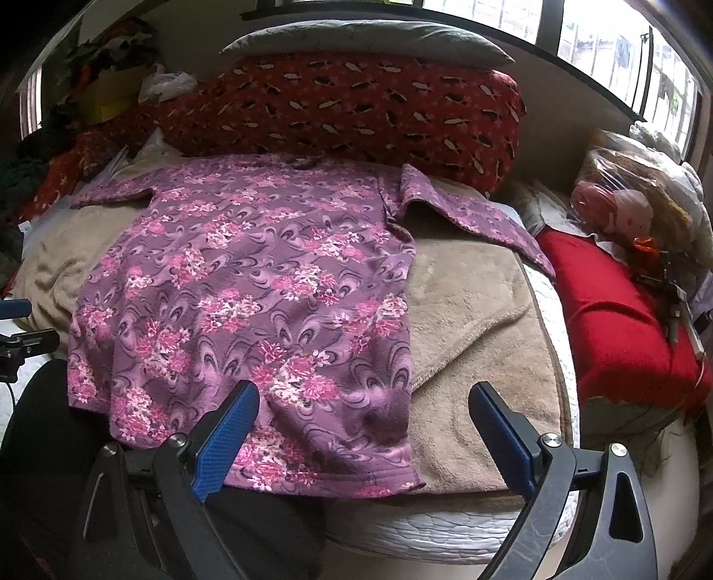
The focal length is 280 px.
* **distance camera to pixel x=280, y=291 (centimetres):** 26.3
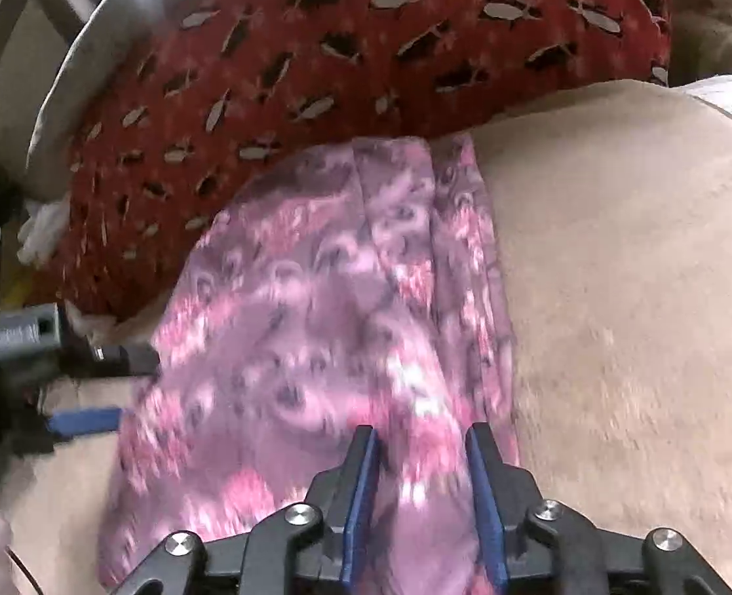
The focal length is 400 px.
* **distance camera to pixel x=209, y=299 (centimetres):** 22.9
